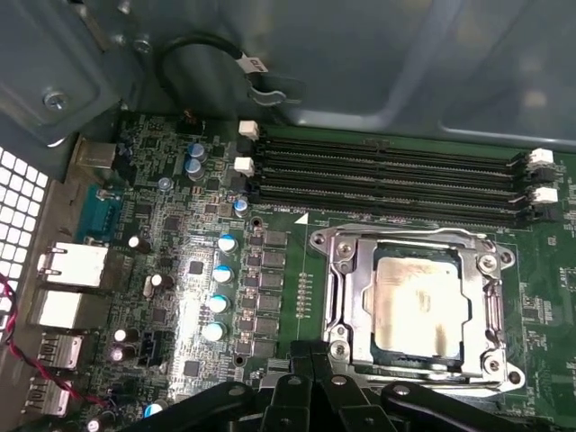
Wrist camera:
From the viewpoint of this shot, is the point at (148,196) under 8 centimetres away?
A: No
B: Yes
A: No

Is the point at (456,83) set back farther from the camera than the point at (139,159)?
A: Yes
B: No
B: No

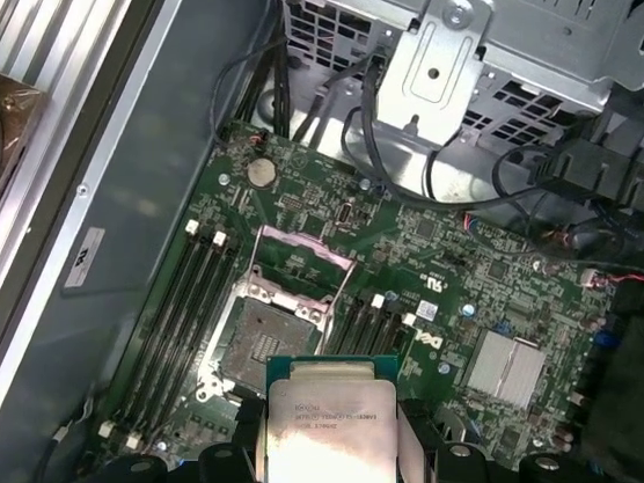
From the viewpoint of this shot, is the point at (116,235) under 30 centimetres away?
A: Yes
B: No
A: Yes

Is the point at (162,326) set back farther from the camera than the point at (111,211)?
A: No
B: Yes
B: Yes

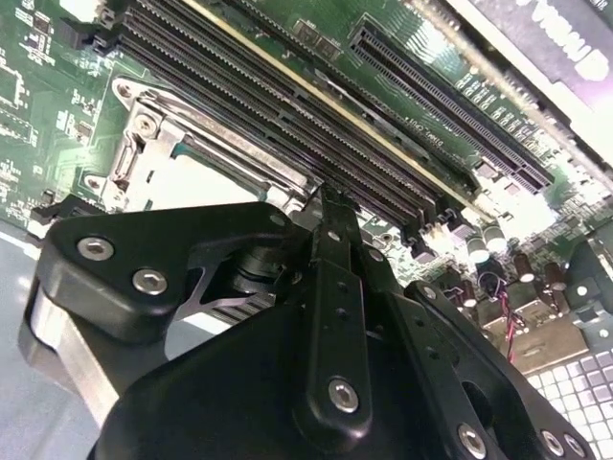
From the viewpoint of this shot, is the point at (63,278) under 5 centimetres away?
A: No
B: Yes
A: No

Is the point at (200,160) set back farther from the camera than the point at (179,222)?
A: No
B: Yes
B: Yes

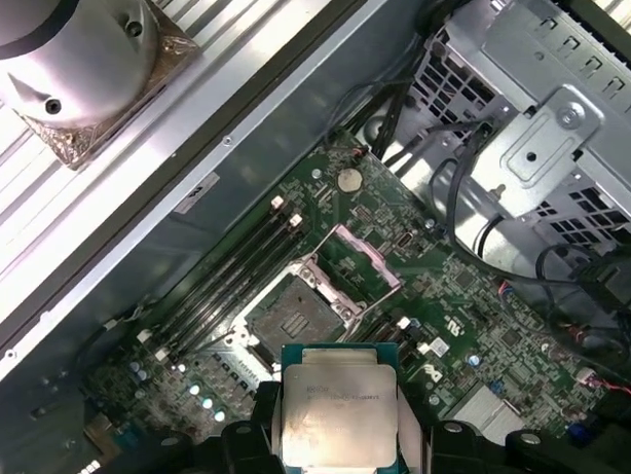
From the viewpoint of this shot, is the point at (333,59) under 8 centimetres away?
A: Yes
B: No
B: No

